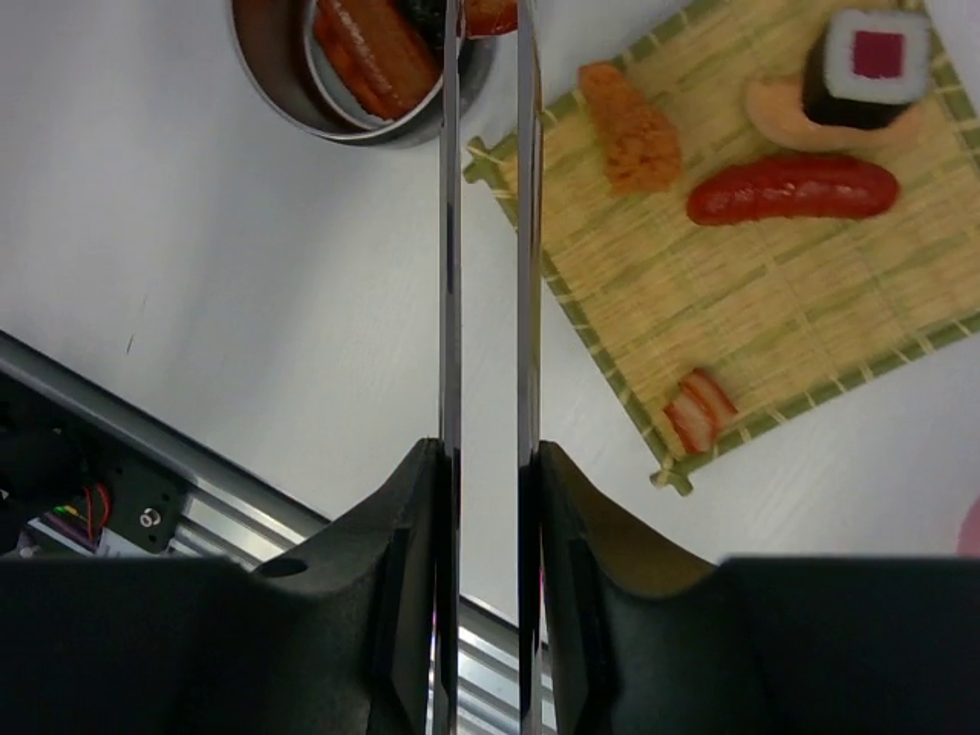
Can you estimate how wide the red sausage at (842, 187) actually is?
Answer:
0.028 m
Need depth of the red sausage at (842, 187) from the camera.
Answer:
0.277 m
